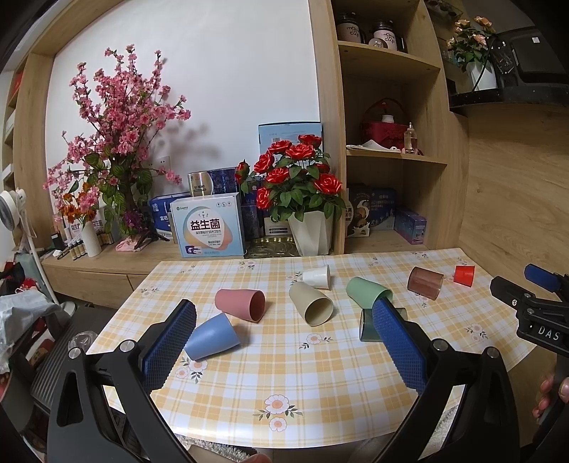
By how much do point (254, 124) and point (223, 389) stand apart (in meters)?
0.994

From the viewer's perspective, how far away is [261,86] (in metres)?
0.841

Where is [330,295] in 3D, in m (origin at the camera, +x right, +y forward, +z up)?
(0.123, 0.542, -0.152)

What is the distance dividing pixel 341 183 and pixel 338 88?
0.973 ft

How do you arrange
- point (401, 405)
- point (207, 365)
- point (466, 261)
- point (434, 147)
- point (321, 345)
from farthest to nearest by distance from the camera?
point (434, 147) > point (466, 261) > point (321, 345) > point (207, 365) > point (401, 405)

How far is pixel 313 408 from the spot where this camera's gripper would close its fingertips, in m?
0.274

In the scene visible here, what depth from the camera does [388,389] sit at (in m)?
0.272

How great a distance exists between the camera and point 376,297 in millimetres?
421

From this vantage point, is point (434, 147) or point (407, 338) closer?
point (407, 338)

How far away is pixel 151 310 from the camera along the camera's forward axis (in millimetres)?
491

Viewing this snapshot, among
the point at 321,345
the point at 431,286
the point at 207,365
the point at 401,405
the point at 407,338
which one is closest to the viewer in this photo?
the point at 407,338

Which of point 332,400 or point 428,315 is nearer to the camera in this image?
point 332,400

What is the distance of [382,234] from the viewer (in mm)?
949

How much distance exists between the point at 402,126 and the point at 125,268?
1.337 metres

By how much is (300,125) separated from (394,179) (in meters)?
0.529

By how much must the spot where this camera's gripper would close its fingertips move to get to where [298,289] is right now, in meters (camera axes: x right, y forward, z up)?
(0.037, 0.358, -0.084)

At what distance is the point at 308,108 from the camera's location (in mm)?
877

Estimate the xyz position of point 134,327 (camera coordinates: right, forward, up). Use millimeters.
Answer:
(-374, 426, -228)

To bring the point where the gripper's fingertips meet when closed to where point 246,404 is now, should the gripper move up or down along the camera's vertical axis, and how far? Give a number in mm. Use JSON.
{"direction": "down", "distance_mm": 236}

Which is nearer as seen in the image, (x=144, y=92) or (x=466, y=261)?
(x=466, y=261)

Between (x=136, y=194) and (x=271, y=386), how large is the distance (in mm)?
1170

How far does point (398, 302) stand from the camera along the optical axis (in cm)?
48.4

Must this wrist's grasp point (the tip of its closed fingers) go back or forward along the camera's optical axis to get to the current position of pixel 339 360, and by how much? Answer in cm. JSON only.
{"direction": "forward", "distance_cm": 22.2}

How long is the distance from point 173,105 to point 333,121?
0.808m

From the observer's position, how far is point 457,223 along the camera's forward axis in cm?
67.6

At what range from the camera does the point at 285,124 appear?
836 mm

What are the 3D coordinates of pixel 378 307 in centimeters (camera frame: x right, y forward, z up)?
(5.2, 10.6, -3.8)
